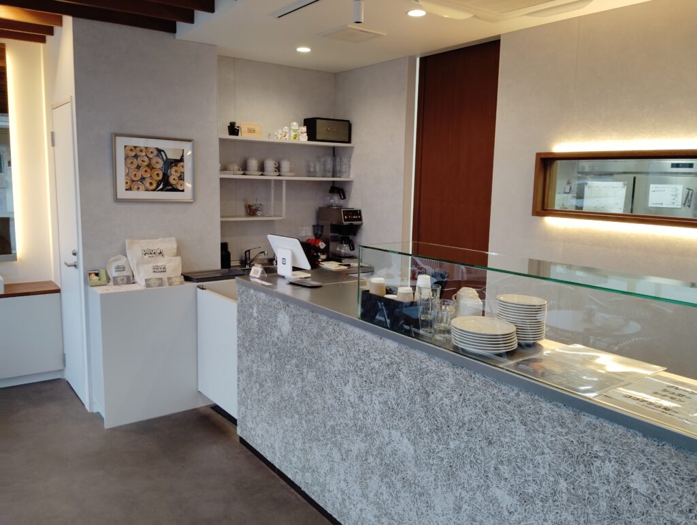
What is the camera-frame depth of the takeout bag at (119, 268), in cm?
366.8
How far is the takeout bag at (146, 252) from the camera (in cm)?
375.0
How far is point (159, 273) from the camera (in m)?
3.634
